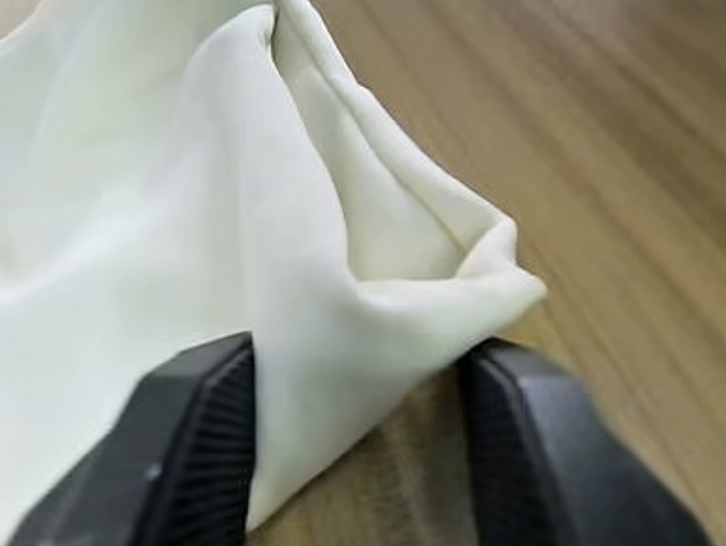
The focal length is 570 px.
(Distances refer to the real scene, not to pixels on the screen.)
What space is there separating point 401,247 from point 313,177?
2.3 centimetres

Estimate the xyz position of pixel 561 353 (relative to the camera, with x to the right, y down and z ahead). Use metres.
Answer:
(0.030, 0.012, 0.087)

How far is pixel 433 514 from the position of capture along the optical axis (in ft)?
0.274

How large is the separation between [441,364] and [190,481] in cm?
4.1

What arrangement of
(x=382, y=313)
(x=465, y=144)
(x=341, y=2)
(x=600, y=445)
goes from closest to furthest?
(x=600, y=445) → (x=382, y=313) → (x=465, y=144) → (x=341, y=2)

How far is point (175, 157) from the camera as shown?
14.3 cm

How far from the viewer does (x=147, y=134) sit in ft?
0.507

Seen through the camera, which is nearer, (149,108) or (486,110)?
(486,110)

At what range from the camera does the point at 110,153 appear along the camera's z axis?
0.158 metres

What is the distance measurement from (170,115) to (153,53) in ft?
0.086

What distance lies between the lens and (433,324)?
0.289 feet

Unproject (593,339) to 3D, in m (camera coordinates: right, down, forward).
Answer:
(0.035, 0.010, 0.087)

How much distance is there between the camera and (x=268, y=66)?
135mm

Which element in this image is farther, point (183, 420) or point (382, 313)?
point (382, 313)

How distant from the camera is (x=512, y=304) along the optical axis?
89 millimetres

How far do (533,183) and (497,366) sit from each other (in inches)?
1.59

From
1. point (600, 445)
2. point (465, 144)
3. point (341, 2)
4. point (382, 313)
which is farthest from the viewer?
point (341, 2)

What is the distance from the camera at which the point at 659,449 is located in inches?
3.04

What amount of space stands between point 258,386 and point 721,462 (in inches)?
2.62

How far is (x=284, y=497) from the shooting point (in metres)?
0.091

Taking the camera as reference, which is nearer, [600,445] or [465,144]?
[600,445]

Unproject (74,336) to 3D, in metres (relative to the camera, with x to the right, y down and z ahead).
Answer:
(-0.065, 0.014, 0.126)
